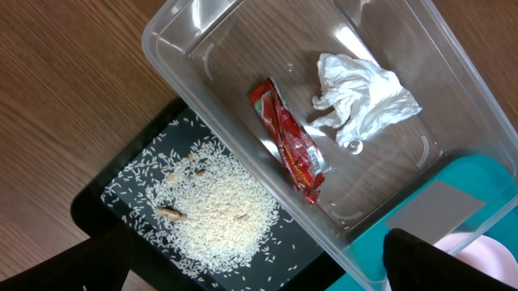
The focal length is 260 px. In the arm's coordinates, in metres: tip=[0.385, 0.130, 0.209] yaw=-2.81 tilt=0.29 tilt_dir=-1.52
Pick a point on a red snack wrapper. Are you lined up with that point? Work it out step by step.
Red snack wrapper: at (303, 160)
Where the gripper would land: (247, 160)
Gap right in the picture ≈ 0.062 m
Gap up in the picture ≈ -0.017 m
Picture right, in the arm's axes = (cos(yaw), sin(yaw)) = (cos(-2.81), sin(-2.81)) = (-0.946, -0.326)
Picture up, in the arm's axes = (-sin(yaw), cos(yaw)) = (0.326, -0.946)
Move = gap right × picture right + gap up × picture up = 0.062 × (-0.946, -0.326) + (-0.017) × (0.326, -0.946) = (-0.064, -0.004) m
New position = tip + move = (0.385, 0.130) + (-0.064, -0.004) = (0.321, 0.126) m
Length of the move = √((-0.064)² + (-0.004)²) = 0.064 m
Lined up (within 0.02 m)? 0.064 ≥ 0.02, so no
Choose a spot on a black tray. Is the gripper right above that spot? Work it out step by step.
Black tray: at (94, 217)
Where the gripper would land: (247, 160)
Gap right in the picture ≈ -0.171 m
Gap up in the picture ≈ -0.084 m
Picture right, in the arm's axes = (cos(yaw), sin(yaw)) = (cos(-2.81), sin(-2.81)) = (-0.946, -0.326)
Picture up, in the arm's axes = (-sin(yaw), cos(yaw)) = (0.326, -0.946)
Move = gap right × picture right + gap up × picture up = -0.171 × (-0.946, -0.326) + (-0.084) × (0.326, -0.946) = (0.134, 0.135) m
New position = tip + move = (0.385, 0.130) + (0.134, 0.135) = (0.519, 0.265) m
Length of the move = √(0.134² + 0.135²) = 0.190 m
Lined up (within 0.02 m)? 0.190 ≥ 0.02, so no
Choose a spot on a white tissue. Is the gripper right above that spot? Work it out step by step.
White tissue: at (373, 103)
Where the gripper would land: (247, 160)
Gap right in the picture ≈ 0.128 m
Gap up in the picture ≈ 0.046 m
Picture right, in the arm's axes = (cos(yaw), sin(yaw)) = (cos(-2.81), sin(-2.81)) = (-0.946, -0.326)
Picture up, in the arm's axes = (-sin(yaw), cos(yaw)) = (0.326, -0.946)
Move = gap right × picture right + gap up × picture up = 0.128 × (-0.946, -0.326) + 0.046 × (0.326, -0.946) = (-0.106, -0.085) m
New position = tip + move = (0.385, 0.130) + (-0.106, -0.085) = (0.279, 0.045) m
Length of the move = √((-0.106)² + (-0.085)²) = 0.136 m
Lined up (within 0.02 m)? 0.136 ≥ 0.02, so no
